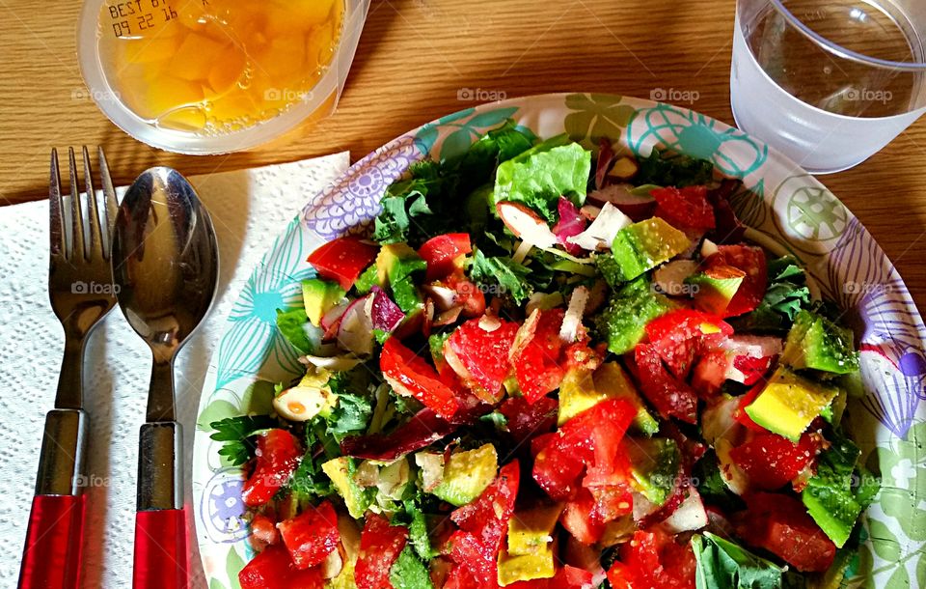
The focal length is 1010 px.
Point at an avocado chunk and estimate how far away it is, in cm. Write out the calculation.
Position in the image: (835, 491)
Edge pixels: (833, 543), (838, 435)
Size in the image = √((838 − 833)² + (543 − 435)²) = 108 px
Actual size ≈ 3.5 cm
Depth = focal length × actual size ÷ size in the image = 1010 × 3.5 ÷ 108 = 32.7 cm
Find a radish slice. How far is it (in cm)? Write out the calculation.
Position in the image: (602, 229)
Edge pixels: (579, 246), (623, 213)
Size in the image = √((623 − 579)² + (246 − 213)²) = 55 px
Actual size ≈ 1.9 cm
Depth = focal length × actual size ÷ size in the image = 1010 × 1.9 ÷ 55 = 34.9 cm
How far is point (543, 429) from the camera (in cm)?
35.0
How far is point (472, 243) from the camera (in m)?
0.367
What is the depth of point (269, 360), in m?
0.372
